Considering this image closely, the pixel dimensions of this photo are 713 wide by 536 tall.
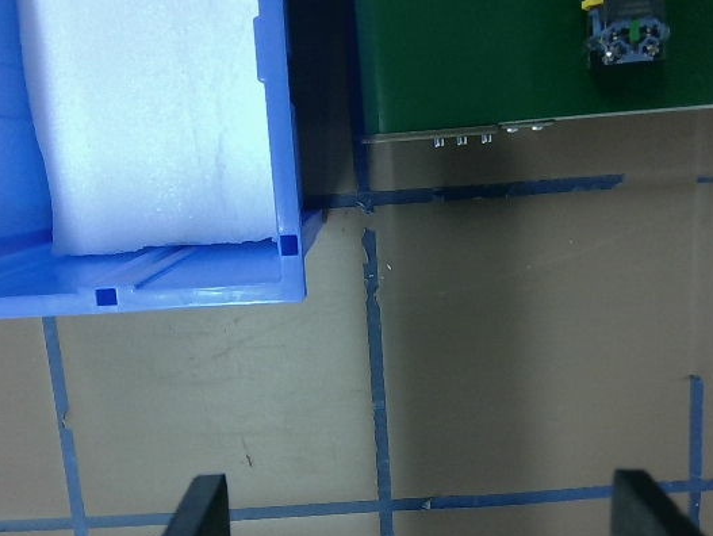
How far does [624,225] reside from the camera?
0.450 m

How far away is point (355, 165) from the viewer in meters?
0.446

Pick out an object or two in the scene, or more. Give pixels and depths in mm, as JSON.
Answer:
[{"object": "red button", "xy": [623, 16], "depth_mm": 337}]

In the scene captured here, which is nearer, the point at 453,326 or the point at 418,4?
the point at 418,4

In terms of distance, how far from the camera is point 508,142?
1.446 ft

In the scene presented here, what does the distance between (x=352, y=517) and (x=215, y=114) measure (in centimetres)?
32.2

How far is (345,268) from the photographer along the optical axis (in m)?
0.460

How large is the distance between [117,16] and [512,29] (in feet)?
0.809

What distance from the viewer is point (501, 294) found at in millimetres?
461

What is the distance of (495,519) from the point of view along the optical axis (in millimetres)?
494

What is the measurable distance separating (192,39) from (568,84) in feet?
0.770

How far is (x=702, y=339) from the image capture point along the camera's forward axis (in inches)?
18.28

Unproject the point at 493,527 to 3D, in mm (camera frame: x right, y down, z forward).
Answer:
(108, 204, 495)

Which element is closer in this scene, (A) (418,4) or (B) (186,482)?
(A) (418,4)

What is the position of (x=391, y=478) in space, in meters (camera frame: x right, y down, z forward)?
(0.027, 0.164, 0.489)

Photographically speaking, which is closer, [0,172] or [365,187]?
[0,172]

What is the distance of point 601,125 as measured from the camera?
437mm

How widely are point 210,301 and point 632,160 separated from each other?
1.015ft
